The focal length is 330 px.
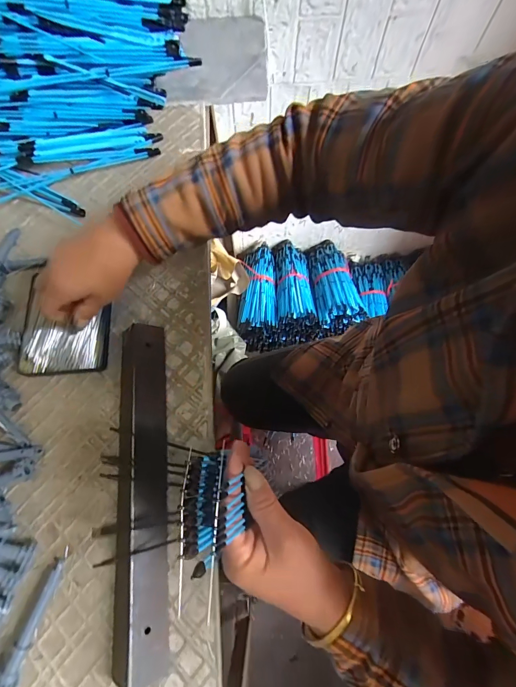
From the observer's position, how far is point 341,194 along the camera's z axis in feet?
0.921

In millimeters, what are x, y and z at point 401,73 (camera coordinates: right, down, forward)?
(274, -517, 635)

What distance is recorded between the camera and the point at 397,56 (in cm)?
60.4

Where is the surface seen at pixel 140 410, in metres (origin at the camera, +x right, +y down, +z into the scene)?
(-0.120, 0.068, 0.332)

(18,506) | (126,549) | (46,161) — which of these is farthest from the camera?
(46,161)

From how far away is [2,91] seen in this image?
405 mm

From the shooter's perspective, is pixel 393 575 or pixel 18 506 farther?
pixel 393 575

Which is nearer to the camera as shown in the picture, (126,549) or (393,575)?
(126,549)

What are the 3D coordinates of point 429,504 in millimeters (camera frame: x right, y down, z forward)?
(121, 113, 229)

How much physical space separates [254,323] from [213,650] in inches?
30.62

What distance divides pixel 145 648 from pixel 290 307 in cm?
81.8

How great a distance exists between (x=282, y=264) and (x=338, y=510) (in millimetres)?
750

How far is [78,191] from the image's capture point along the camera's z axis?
450 mm

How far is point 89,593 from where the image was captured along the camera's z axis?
0.294 meters

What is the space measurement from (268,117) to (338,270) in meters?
0.461

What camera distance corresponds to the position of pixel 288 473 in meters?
1.021

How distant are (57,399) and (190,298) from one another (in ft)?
0.599

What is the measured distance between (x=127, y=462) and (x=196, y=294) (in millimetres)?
199

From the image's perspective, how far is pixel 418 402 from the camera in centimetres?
24.2

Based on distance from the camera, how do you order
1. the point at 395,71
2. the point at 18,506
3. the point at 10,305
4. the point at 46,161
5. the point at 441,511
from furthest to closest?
the point at 395,71
the point at 46,161
the point at 10,305
the point at 18,506
the point at 441,511

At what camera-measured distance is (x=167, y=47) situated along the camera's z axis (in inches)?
16.21

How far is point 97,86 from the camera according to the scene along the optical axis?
16.61 inches

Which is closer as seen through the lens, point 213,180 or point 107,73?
point 213,180
